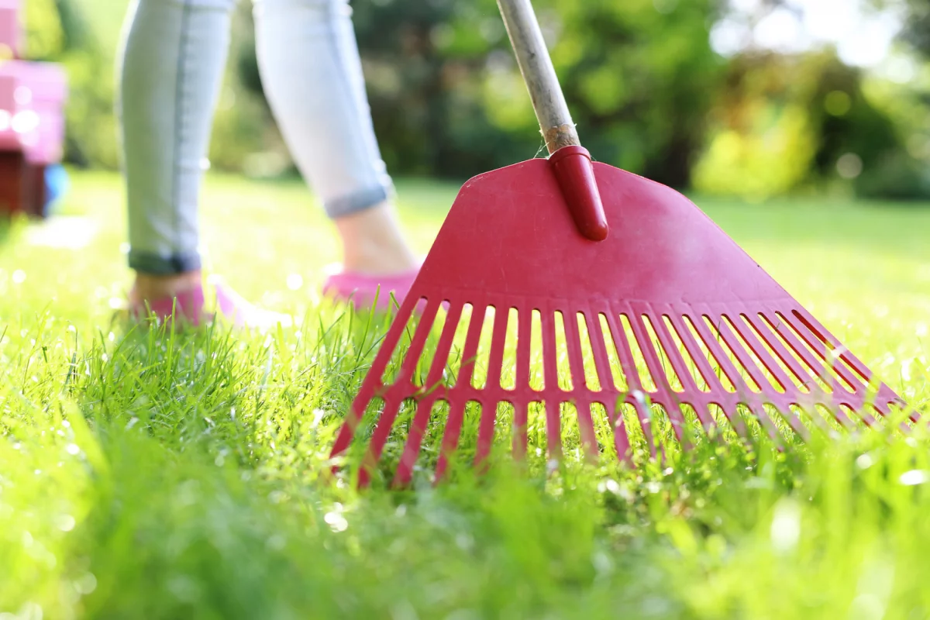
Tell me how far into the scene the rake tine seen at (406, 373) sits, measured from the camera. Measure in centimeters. It's roughly 117.0cm from the lens.
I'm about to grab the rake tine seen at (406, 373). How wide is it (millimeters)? Close to 11mm.
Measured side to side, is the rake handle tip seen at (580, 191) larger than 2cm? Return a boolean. True
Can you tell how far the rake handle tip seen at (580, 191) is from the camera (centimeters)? Somewhere near 128.3cm.
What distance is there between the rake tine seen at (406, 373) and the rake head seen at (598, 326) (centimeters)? Roughly 19.7cm in a straight line.
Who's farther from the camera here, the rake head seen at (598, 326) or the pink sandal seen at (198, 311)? The pink sandal, it's more distant.
